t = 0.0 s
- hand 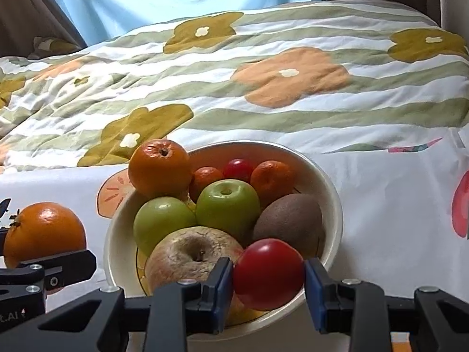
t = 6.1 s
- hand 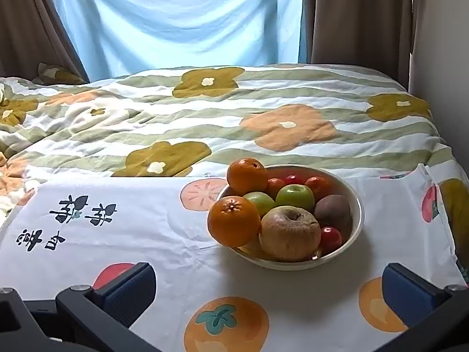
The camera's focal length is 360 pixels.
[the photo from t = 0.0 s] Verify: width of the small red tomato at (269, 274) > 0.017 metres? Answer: yes
